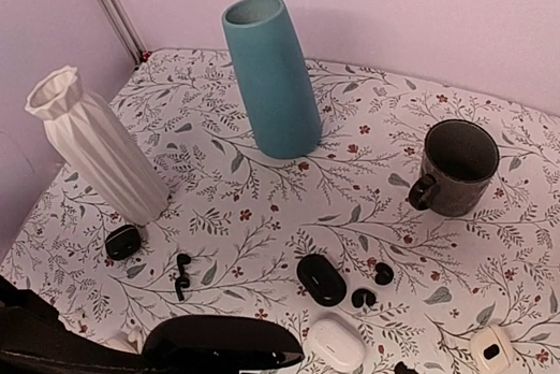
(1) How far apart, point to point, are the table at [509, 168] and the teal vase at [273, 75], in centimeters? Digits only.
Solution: 34.6
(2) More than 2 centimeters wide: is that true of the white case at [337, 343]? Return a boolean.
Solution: true
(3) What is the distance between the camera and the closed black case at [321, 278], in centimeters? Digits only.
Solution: 39.1
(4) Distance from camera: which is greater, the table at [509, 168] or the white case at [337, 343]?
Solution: table
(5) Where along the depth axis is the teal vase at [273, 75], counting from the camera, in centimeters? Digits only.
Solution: 39.1
